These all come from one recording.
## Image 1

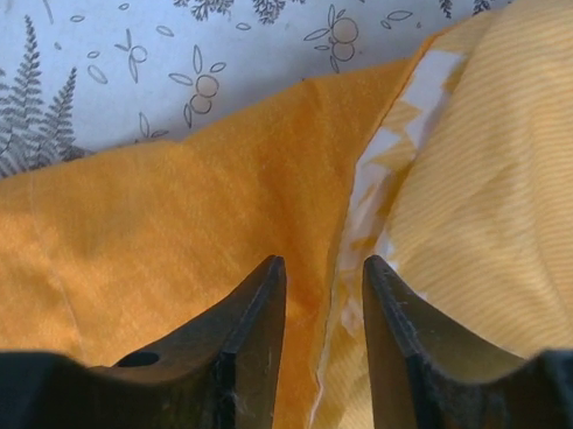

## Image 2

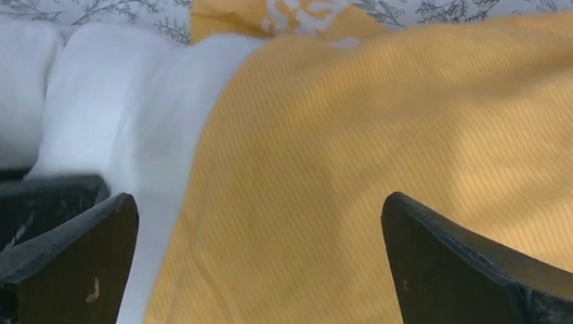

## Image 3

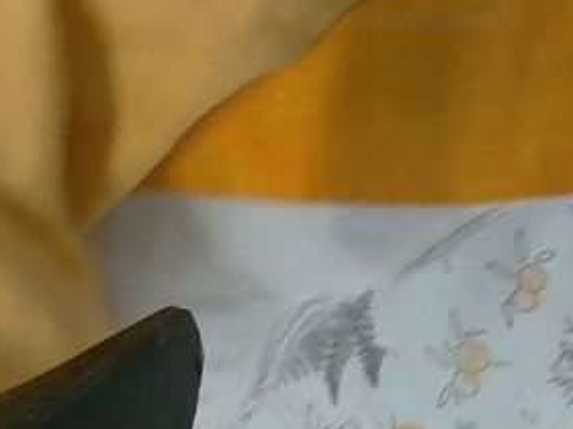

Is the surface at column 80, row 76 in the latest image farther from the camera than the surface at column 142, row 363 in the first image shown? Yes.
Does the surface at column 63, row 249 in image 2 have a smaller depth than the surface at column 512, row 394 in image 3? Yes.
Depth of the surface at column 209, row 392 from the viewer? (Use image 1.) Approx. 6 cm.
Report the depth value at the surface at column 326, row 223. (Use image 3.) Approx. 20 cm.
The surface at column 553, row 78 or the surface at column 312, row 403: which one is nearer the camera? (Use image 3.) The surface at column 553, row 78.
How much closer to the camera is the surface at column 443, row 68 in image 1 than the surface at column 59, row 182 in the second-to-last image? 8 cm.
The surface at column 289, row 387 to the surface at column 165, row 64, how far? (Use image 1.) Approx. 14 cm.
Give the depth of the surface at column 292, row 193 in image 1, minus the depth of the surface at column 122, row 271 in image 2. 5 cm.
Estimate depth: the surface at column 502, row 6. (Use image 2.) Approx. 35 cm.
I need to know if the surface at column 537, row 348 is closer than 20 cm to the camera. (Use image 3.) No.
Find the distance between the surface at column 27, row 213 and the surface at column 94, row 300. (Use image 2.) Approx. 13 cm.
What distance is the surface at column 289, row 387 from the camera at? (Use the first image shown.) Approx. 17 cm.
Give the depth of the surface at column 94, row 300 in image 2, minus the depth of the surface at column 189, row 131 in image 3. -8 cm.
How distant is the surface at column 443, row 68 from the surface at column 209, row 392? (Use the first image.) Approx. 12 cm.
